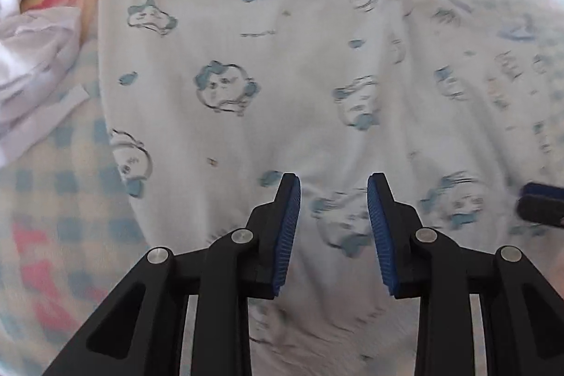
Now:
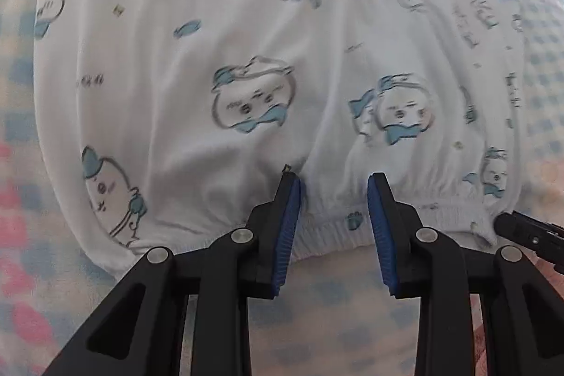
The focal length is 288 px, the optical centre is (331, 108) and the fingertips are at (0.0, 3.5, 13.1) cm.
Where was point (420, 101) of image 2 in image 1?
[475, 192]
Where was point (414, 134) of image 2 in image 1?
[473, 218]
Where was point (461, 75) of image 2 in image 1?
[498, 145]
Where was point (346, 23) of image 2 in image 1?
[404, 134]
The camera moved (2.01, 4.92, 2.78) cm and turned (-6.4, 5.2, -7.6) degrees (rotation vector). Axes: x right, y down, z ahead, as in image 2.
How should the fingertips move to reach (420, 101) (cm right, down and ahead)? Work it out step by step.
Match in image 1: (475, 192)
Lens distortion: too large to triangulate
Depth ≈ 15.7 cm
Right of the camera = (x − centre x) × depth / focal length = (420 − 331) × 15.7 / 288 = 4.9 cm
Down from the camera = (y − centre y) × depth / focal length = (101 − 108) × 15.7 / 288 = -0.4 cm
Offset = (right, down, depth) − fingertips = (4.9, -0.4, 15.7) − (0.0, 3.5, 13.1) = (4.9, -3.9, 2.6) cm
If I closed now, would that point be between the fingertips? no
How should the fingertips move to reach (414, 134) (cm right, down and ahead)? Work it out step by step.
Match in image 1: (473, 218)
Lens distortion: too large to triangulate
Depth ≈ 15.0 cm
Right of the camera ≈ 4.5 cm
Down from the camera ≈ 1.4 cm
Offset = (right, down, depth) − fingertips = (4.5, 1.4, 15.0) − (0.0, 3.5, 13.1) = (4.5, -2.1, 1.9) cm
If I closed now, would that point be between the fingertips? no
